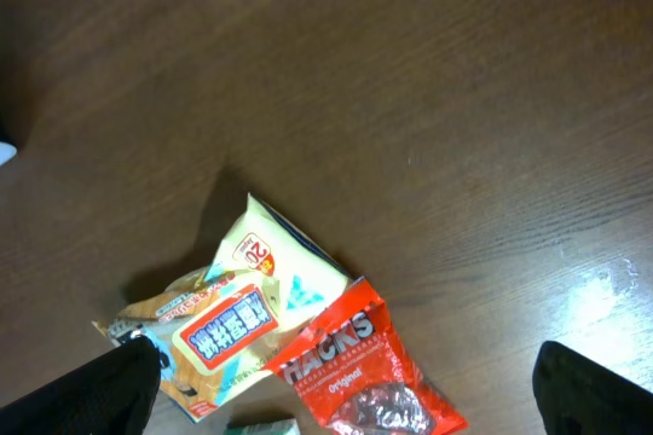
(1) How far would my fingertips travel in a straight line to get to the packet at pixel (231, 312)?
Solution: 245mm, roughly.
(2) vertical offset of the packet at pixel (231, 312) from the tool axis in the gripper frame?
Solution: The up/down move of the end effector in its own frame that lines it up with the packet at pixel (231, 312) is 132mm down.
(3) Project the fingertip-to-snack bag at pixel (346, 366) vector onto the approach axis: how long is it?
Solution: It's 163mm.
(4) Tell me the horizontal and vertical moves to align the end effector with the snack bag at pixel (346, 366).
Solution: 0mm to the right and 168mm down should do it.
